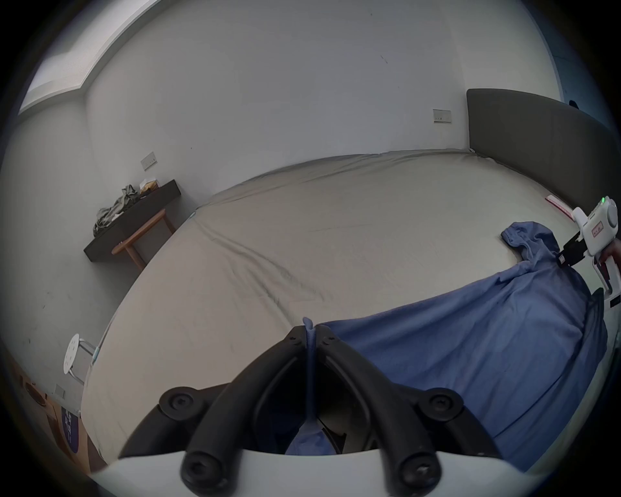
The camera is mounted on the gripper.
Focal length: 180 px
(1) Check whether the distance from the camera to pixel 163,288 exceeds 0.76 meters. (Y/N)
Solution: N
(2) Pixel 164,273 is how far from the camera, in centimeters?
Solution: It's roughly 48.6 centimeters from the lens.
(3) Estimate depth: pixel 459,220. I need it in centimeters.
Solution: 35.7 centimeters.
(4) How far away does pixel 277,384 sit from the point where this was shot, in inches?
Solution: About 2.4 inches from the camera.
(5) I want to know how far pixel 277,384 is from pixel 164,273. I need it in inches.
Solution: Approximately 25.2 inches.
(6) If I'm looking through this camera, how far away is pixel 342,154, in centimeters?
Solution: Roughly 106.3 centimeters.
